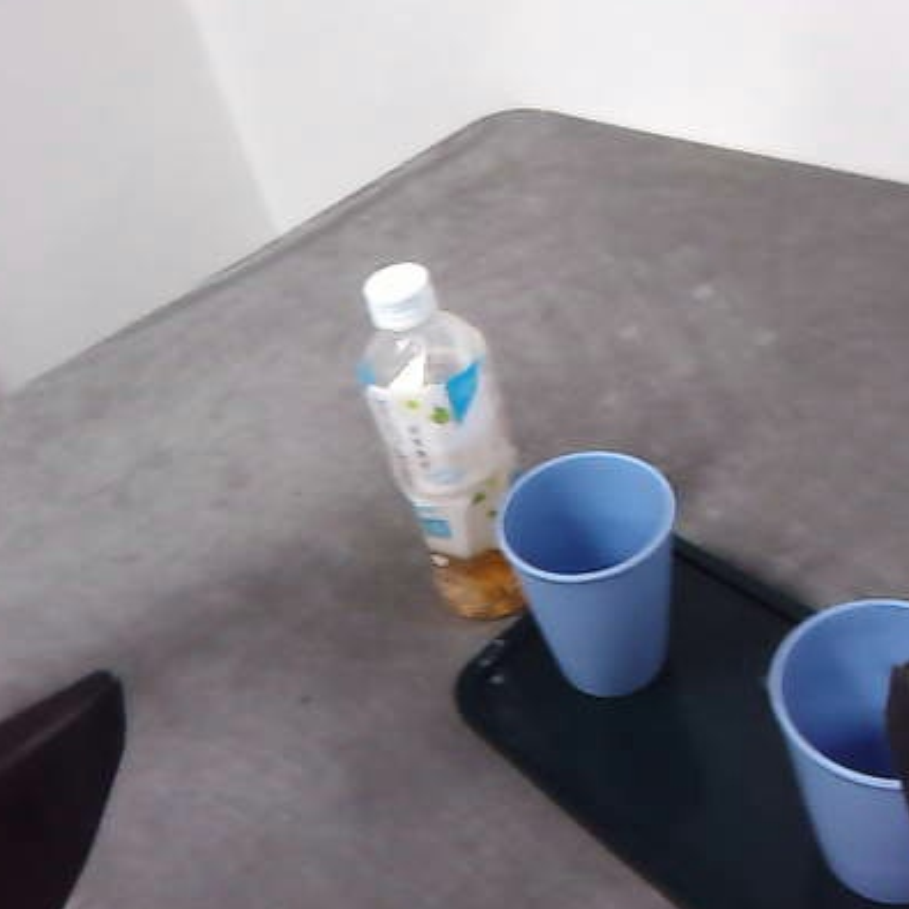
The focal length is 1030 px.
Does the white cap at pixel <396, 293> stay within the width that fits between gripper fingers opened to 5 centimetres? yes
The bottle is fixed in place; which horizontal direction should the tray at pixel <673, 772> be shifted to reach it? left
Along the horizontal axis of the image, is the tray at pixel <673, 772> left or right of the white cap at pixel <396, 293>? right
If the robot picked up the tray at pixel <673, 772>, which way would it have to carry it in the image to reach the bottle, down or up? up
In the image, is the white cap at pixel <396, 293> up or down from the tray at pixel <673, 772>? up
